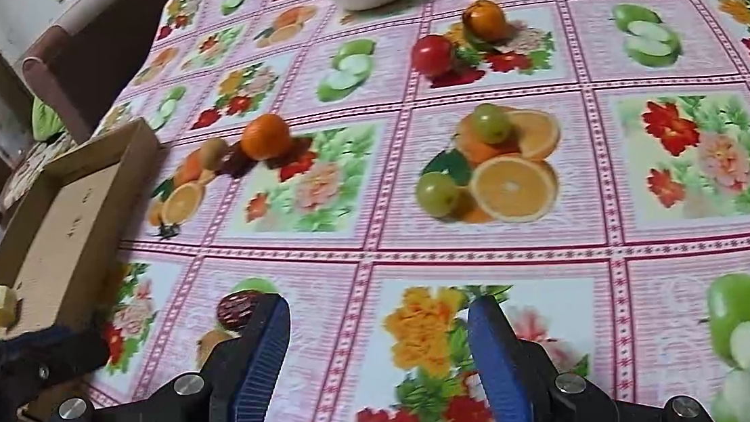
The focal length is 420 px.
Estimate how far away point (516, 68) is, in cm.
27.2
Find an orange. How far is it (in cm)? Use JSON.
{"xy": [269, 137], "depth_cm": 27.8}
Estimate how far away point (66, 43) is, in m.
1.084
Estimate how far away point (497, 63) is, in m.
0.282
